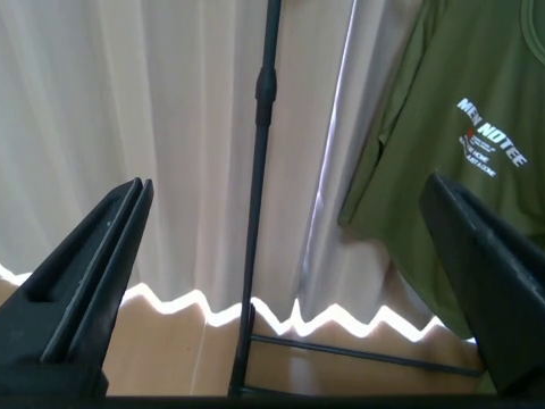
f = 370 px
How much distance separates the camera from the spot at pixel [268, 370]?
a) 1012 mm b) 2163 mm
a) 1012 mm
depth from camera for the spot at pixel [350, 330]
a) 1102 mm b) 668 mm c) 405 mm d) 246 mm
a) 1102 mm
Between the spot at pixel [159, 343] and the spot at pixel [271, 55], what's the distance?
a) 926 mm b) 4426 mm c) 2024 mm d) 9679 mm
a) 926 mm
the depth at the spot at pixel [271, 55]?
a) 199 mm b) 963 mm c) 337 mm d) 570 mm
d) 570 mm
Find out if the spot at pixel [267, 352] is farther than 500 mm from the camera
a) Yes b) No
a) Yes
For this image, is the spot at pixel [429, 368] less than 800 mm away from the camera?
a) Yes b) No
b) No
So how far is the spot at pixel [429, 368] from the spot at pixel [267, 352]?
a) 454 mm b) 271 mm
a) 454 mm
